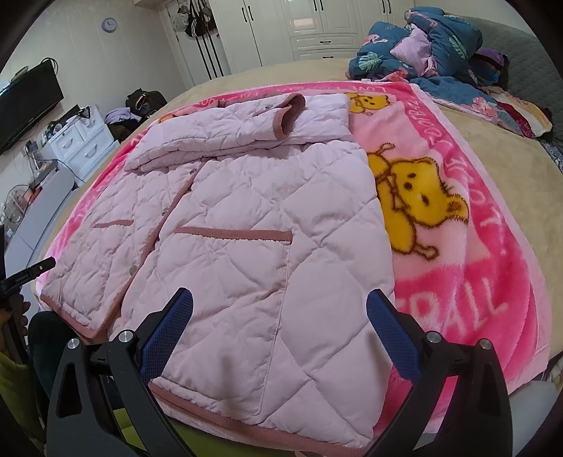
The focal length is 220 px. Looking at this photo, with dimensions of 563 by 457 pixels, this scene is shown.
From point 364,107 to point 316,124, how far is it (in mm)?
237

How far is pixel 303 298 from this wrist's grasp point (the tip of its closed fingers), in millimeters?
32

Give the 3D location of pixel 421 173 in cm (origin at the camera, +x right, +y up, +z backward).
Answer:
(19.6, 8.1, -24.6)

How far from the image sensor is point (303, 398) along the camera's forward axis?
0.11 m

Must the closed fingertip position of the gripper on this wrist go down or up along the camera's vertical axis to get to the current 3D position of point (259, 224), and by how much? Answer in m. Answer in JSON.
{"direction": "up", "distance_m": 0.043}

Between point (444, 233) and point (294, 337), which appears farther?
point (444, 233)

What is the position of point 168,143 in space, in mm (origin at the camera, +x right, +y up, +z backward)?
(-207, 164, -340)

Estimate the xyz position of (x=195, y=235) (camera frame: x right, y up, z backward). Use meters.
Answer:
(-0.092, -0.004, -0.223)

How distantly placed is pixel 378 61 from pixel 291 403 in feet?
3.22

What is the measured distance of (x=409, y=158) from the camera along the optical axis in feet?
0.92

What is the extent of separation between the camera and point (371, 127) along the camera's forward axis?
358 mm

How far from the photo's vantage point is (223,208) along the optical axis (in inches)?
9.75

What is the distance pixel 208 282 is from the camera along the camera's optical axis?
178mm

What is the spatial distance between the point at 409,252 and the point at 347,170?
122mm

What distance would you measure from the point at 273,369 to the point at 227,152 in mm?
322

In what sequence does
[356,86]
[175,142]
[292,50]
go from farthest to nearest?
[292,50] > [356,86] > [175,142]

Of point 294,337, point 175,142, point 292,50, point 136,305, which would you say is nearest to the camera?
point 294,337

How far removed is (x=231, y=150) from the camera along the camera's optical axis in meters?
0.33

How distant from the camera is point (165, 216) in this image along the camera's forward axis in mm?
268

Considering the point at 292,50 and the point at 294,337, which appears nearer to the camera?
the point at 294,337

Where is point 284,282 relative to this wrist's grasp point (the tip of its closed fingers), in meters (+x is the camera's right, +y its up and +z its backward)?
(0.002, -0.004, -0.038)

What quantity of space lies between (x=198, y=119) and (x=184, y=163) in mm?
101

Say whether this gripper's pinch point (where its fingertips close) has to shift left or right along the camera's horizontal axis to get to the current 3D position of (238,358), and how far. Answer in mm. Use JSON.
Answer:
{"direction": "left", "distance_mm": 31}

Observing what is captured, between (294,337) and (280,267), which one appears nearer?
(294,337)

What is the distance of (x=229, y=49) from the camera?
183.6 cm

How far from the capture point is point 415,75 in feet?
1.84

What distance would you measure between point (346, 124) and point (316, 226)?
0.778 ft
